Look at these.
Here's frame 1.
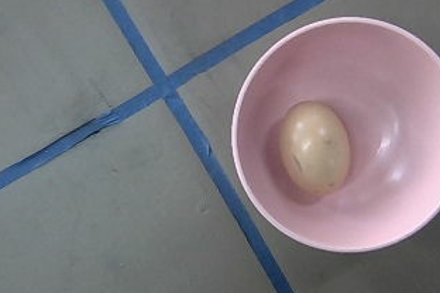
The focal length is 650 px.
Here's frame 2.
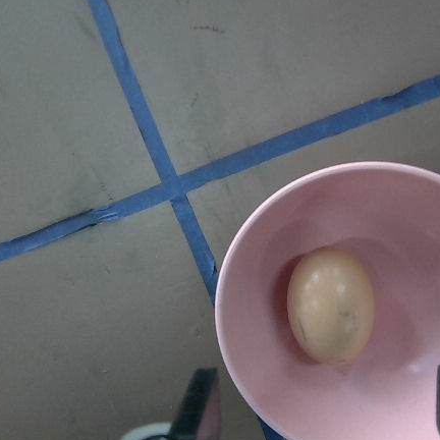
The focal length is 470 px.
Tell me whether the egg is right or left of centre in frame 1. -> Right.
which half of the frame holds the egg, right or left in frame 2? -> Right.
